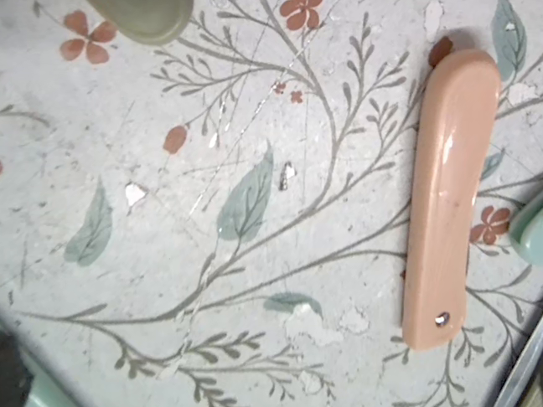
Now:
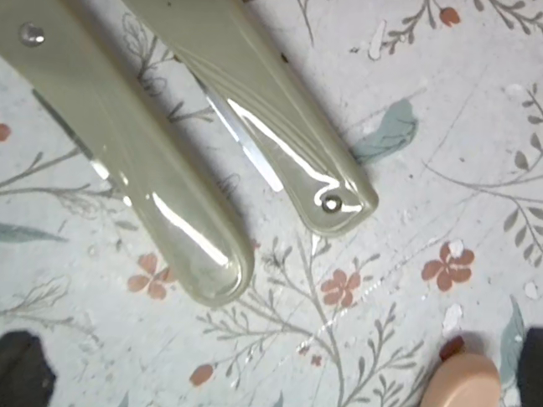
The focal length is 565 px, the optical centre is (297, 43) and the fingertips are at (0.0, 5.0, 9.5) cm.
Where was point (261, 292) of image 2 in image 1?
[214, 31]
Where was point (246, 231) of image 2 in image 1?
out of view
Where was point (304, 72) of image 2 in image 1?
out of view
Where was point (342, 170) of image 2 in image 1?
out of view
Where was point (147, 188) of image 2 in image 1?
out of view
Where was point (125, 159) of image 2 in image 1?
out of view
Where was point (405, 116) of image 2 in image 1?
out of view
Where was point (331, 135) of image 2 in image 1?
out of view
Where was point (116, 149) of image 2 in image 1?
out of view
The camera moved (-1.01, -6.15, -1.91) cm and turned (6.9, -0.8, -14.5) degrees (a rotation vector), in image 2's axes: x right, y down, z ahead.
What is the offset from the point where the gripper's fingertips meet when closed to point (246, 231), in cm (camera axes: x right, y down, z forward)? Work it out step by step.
Match in image 1: out of view, so can't triangulate
Estimated depth: about 16.7 cm
Right of the camera: about -1.5 cm
Down from the camera: about 5.2 cm
From the fingertips = (right, down, depth) - fingertips = (-1.5, 5.2, 16.7) - (0.0, 5.0, 9.5) = (-1.5, 0.2, 7.2) cm
If I closed now, would that point be between the fingertips? no
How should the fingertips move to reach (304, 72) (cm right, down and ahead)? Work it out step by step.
Match in image 1: out of view, so can't triangulate
Estimated depth: about 15.8 cm
Right of the camera = (x - centre x) * depth / focal length = (304 - 297) * 15.8 / 565 = 0.2 cm
Down from the camera = (y - centre y) * depth / focal length = (72 - 43) * 15.8 / 565 = 0.8 cm
From the fingertips = (right, down, depth) - fingertips = (0.2, 0.8, 15.8) - (0.0, 5.0, 9.5) = (0.2, -4.2, 6.3) cm
If I closed now, would that point be between the fingertips? no
